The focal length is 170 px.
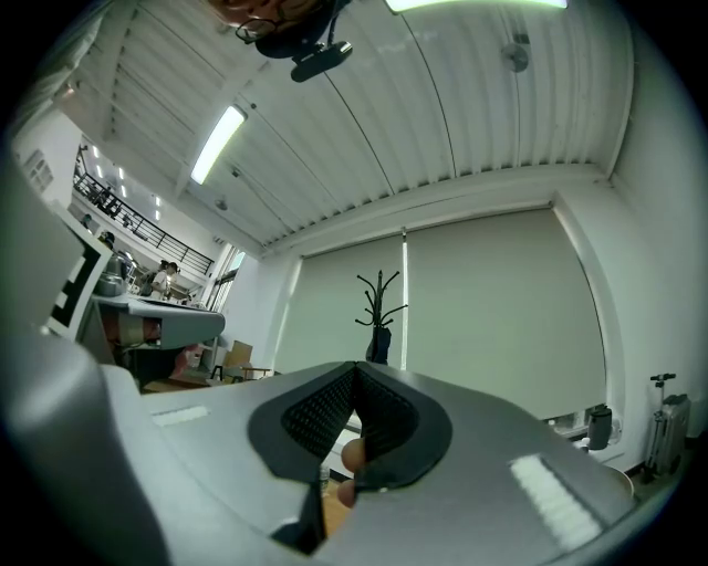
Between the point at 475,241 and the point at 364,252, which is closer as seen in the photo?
the point at 475,241

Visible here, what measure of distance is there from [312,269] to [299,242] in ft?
1.715

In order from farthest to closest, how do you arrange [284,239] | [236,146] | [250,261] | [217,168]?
[250,261], [284,239], [217,168], [236,146]

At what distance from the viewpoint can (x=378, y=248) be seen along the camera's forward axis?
1.948 metres

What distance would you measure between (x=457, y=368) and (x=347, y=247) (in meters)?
1.845

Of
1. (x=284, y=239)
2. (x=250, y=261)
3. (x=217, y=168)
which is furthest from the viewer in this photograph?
(x=250, y=261)

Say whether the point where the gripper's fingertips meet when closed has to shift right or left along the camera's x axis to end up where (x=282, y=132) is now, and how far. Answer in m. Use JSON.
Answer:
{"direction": "left", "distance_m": 0.696}

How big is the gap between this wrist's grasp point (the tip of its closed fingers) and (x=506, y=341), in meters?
1.437

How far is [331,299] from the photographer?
197.8cm

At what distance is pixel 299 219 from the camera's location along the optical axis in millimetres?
2344

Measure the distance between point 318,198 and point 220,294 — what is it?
17.582ft

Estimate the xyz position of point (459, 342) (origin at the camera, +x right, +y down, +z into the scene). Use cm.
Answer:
(79.4, 48.7, 111.9)

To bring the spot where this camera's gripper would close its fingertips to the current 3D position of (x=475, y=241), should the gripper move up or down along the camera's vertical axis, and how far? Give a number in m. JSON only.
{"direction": "up", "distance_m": 0.412}

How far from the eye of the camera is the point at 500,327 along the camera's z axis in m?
0.997

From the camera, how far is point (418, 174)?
1497mm

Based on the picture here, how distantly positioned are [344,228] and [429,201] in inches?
43.40

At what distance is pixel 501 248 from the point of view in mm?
1215

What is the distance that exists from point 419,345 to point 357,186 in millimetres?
1745

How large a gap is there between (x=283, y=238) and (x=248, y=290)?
1.249 meters

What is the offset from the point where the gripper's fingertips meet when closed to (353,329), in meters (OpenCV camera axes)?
(-0.023, 0.464, 1.539)

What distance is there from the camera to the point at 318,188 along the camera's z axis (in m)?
1.822

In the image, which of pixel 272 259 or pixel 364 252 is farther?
pixel 272 259

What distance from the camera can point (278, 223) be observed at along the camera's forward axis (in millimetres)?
2468

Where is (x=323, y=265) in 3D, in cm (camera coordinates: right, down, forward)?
(-46.5, -18.7, 232.6)

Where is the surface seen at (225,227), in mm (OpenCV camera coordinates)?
(-2324, -920, 2436)

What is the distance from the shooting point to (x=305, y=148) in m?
1.369
